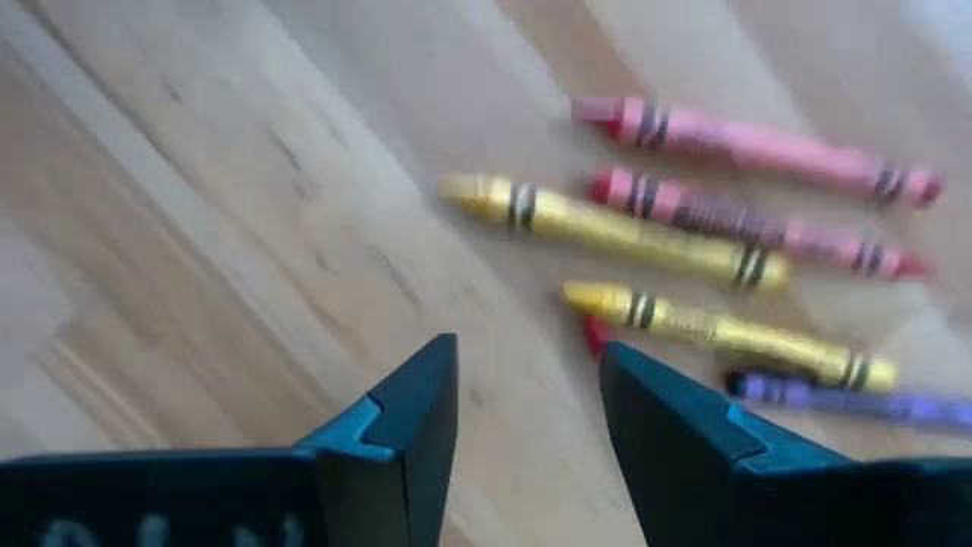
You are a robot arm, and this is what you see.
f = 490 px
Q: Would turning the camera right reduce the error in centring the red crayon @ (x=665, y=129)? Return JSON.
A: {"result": "yes"}
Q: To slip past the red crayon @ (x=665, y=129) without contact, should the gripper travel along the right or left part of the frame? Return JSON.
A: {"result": "left"}
